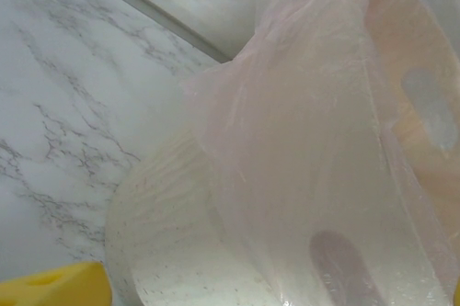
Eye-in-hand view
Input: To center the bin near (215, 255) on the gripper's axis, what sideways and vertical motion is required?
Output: Left: 4.1 cm, down: 8.0 cm
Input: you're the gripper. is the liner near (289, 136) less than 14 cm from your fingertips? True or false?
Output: True
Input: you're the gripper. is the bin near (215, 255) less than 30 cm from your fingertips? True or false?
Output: True
